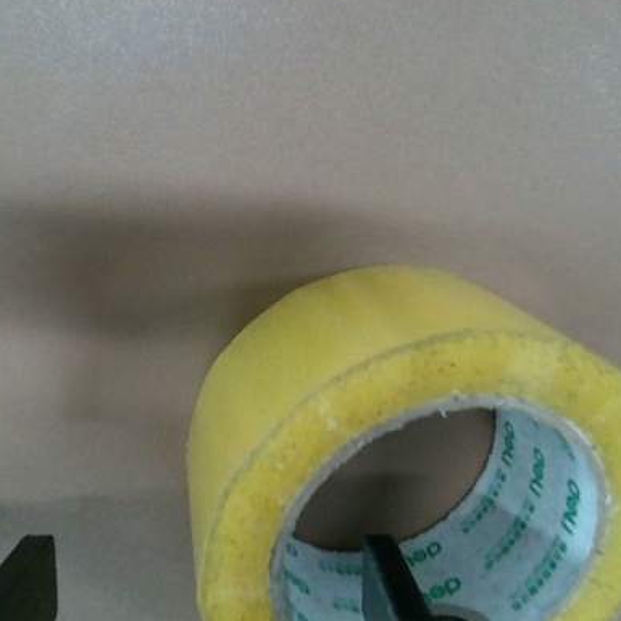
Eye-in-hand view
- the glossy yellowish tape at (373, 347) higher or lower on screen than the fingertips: higher
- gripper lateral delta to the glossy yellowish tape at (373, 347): right 3.4 cm
